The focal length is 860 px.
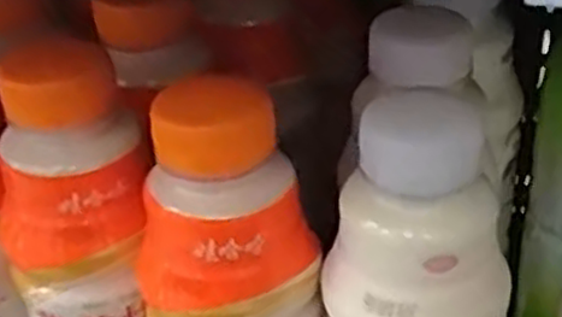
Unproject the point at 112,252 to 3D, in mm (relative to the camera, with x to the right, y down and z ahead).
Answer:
(-61, 35, 321)

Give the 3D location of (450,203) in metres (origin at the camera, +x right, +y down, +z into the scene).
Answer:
(0.052, 0.014, 0.257)

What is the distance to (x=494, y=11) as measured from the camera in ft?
1.234

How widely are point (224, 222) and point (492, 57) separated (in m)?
0.162

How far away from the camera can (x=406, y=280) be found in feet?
0.878

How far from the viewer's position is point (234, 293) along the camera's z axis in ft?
0.941

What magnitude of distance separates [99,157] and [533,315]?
24.6 cm

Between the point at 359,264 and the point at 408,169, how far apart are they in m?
0.041

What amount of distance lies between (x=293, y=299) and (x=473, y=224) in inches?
2.84

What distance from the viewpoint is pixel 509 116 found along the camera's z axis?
1.281ft

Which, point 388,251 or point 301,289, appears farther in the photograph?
point 301,289

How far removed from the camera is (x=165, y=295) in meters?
0.293

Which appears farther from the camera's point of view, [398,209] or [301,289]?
[301,289]

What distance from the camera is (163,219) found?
0.286m

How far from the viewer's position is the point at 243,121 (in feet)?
0.888

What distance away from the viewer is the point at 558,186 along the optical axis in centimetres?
37.8

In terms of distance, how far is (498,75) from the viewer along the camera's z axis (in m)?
0.377

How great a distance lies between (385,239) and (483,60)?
0.415 feet

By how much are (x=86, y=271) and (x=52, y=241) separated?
1.6cm

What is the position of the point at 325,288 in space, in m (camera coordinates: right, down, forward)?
(0.016, 0.046, 0.302)
